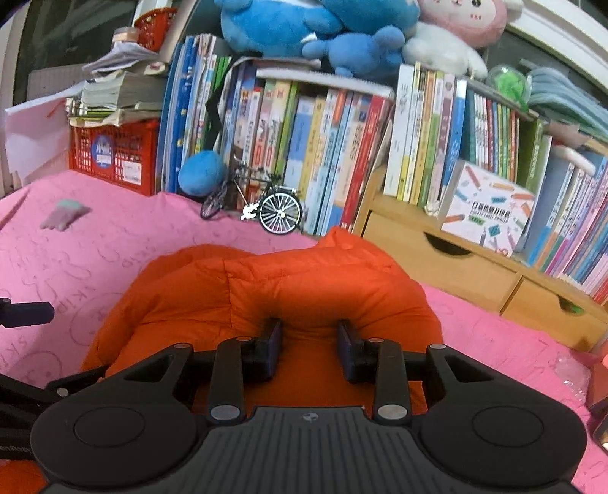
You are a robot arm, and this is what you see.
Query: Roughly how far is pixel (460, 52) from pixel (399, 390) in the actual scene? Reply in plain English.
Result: A straight line from pixel (460, 52) to pixel (399, 390) would be 47.0 centimeters long.
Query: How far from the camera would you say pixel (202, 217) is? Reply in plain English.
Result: The range from the camera to pixel (202, 217) is 40.6 centimeters.
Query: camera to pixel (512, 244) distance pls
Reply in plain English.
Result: Pixel (512, 244) lies at roughly 30.8 centimeters from the camera.
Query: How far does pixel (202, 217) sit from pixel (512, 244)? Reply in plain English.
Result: Measured in 3D, the distance from pixel (512, 244) to pixel (202, 217) is 44.3 centimeters.
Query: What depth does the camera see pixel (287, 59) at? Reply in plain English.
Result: Looking through the camera, pixel (287, 59) is about 32.7 centimeters away.
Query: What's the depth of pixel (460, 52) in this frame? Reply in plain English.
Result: The depth of pixel (460, 52) is 29.9 centimeters.
